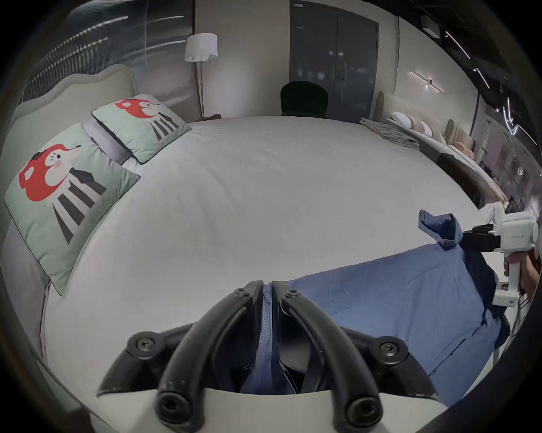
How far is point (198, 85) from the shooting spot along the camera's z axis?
1.648m

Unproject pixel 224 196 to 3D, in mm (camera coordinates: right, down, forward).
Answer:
(-94, -39, 308)

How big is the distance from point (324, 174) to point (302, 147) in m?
0.179

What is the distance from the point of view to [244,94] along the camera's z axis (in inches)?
73.22

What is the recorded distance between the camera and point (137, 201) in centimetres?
30.6

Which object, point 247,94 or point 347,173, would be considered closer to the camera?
point 347,173

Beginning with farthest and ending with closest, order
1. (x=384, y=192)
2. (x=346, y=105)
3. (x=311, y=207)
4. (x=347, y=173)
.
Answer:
(x=346, y=105), (x=347, y=173), (x=384, y=192), (x=311, y=207)

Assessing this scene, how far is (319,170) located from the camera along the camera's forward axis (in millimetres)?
382

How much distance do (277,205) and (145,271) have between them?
0.821 feet

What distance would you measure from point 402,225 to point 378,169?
236 mm

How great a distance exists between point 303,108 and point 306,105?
2.19 inches

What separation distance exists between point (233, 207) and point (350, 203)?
22.6 centimetres

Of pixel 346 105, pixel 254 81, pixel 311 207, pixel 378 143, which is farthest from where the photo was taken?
pixel 346 105

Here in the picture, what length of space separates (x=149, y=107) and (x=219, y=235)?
0.780 meters

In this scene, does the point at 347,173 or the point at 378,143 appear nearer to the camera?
the point at 347,173

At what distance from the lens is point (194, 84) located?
1571mm

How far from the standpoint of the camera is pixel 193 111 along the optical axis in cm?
170.6

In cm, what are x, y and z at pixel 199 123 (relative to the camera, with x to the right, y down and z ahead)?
(-46.0, -59.7, 85.0)

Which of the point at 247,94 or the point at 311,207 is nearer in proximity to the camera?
the point at 311,207

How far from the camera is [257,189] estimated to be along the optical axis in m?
0.322

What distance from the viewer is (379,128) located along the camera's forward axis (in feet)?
2.530

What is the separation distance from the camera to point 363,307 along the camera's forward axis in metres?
0.146

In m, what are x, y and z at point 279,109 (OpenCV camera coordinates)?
(0.117, -1.615, 2.075)
